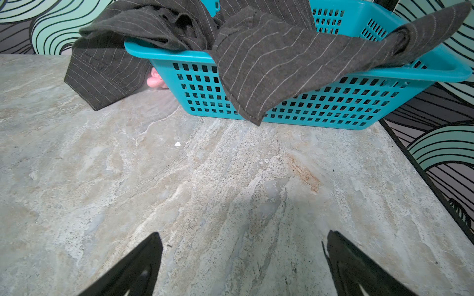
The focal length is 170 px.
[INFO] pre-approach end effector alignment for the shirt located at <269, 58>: right by 2.6 cm; up by 8.6 cm
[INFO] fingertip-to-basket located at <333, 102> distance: 18.6 cm
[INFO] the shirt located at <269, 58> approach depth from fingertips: 10.5 cm
